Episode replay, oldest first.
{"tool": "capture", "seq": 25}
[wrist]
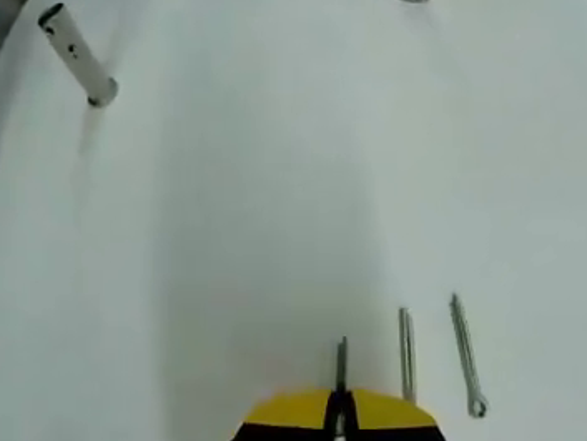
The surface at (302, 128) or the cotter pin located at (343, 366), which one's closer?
The closer one is the cotter pin located at (343, 366).
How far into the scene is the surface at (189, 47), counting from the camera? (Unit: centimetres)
Depth: 16.7 cm.
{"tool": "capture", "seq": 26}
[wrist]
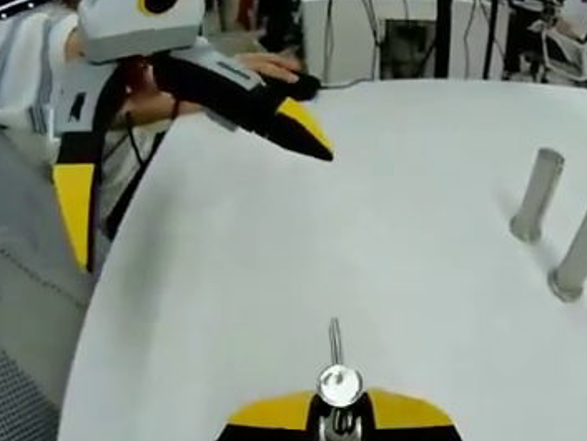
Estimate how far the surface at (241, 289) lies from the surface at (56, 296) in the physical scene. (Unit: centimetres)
Around 13.8 cm.
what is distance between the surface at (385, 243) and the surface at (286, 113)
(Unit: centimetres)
They're about 10.4 cm apart.
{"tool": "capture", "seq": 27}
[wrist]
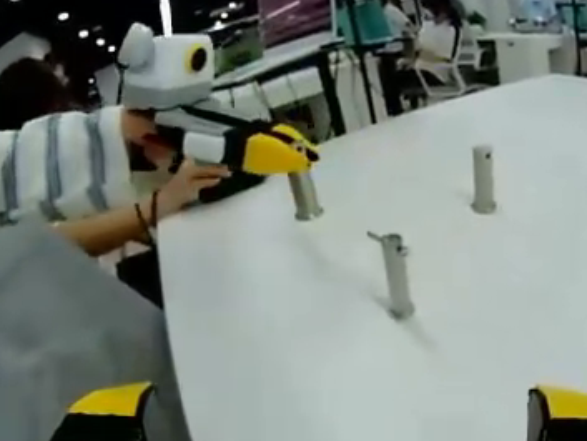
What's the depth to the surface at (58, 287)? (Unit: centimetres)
The camera is 22.8 cm from the surface at (58, 287).
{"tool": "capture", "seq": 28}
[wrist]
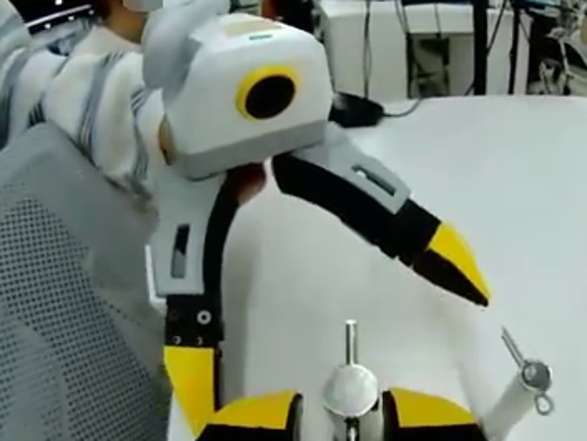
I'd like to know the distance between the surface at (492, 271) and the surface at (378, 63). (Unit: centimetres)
They're about 186.7 cm apart.
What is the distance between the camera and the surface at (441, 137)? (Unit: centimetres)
Around 35.8 cm.
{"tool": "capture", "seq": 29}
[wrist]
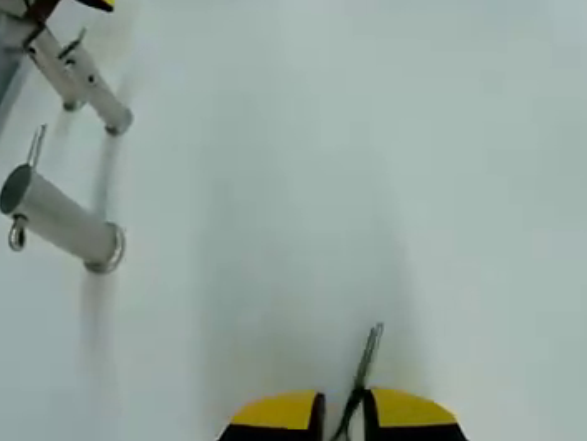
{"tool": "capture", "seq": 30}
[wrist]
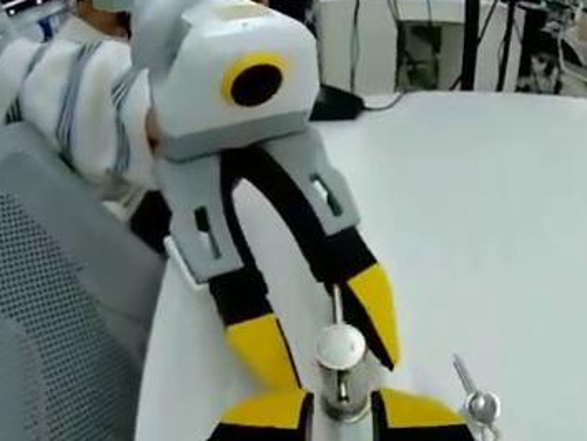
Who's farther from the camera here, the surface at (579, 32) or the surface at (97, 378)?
The surface at (579, 32).
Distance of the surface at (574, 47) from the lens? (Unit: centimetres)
Looks like 142.8 cm.
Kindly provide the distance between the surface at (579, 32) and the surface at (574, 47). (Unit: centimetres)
approx 11.8 cm
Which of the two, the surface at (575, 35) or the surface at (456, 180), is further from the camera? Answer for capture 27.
Farther: the surface at (575, 35)
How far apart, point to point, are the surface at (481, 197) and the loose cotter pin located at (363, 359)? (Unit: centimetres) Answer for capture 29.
My estimate is 8.8 cm.
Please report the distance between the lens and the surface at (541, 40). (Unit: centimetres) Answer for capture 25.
Depth: 17.3 cm.
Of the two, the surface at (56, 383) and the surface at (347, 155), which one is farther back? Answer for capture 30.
The surface at (347, 155) is deeper.
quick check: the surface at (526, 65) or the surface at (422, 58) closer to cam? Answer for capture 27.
The surface at (422, 58) sits closer.
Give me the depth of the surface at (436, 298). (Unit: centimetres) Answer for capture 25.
12.6 cm or so.
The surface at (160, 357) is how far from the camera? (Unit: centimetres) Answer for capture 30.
About 19.9 cm from the camera.
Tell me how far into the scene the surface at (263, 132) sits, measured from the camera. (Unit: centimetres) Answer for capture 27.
Looks like 29.0 cm.
